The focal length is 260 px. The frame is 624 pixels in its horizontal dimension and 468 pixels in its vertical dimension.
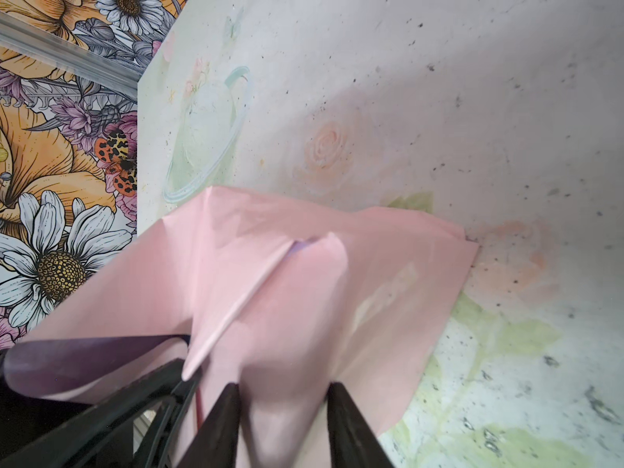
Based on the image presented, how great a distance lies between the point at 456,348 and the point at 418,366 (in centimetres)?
2.4

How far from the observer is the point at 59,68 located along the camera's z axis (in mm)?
536

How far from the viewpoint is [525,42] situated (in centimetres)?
15.9

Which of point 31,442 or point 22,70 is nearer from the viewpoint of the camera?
point 31,442

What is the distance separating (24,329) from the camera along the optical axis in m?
0.44

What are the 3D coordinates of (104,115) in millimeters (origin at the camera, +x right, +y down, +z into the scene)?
(-502, -266, 593)

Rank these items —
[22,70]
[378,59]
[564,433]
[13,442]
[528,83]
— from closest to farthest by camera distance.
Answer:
1. [13,442]
2. [564,433]
3. [528,83]
4. [378,59]
5. [22,70]

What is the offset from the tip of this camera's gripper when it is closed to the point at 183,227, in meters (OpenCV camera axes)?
(-0.045, -0.058, 0.019)

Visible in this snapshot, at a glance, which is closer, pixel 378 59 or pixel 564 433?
pixel 564 433

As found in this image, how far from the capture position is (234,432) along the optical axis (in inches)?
2.98

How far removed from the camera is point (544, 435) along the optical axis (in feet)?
0.46

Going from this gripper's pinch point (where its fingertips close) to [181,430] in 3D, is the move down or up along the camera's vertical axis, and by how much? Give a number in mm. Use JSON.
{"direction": "down", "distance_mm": 23}

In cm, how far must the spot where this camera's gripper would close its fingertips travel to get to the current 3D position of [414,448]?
14.1

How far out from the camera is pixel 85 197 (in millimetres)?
545

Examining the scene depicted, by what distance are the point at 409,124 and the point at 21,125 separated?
72.3cm

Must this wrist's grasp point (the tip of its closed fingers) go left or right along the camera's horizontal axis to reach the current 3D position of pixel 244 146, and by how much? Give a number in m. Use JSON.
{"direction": "left", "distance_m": 0.073}

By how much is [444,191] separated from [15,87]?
78.4cm

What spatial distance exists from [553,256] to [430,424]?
11.6cm

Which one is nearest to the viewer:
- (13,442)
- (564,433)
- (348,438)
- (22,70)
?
(348,438)

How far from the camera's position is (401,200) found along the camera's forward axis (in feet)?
0.64

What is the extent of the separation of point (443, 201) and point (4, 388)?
24.2 centimetres

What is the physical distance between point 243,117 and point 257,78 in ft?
0.14

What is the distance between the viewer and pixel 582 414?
134 mm

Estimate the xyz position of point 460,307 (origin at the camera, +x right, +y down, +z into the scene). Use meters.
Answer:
(0.089, 0.042, 0.167)

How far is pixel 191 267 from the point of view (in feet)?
0.36

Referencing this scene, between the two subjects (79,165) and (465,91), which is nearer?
(465,91)

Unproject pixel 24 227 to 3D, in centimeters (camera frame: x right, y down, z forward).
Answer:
(-57.3, -1.3, 46.1)
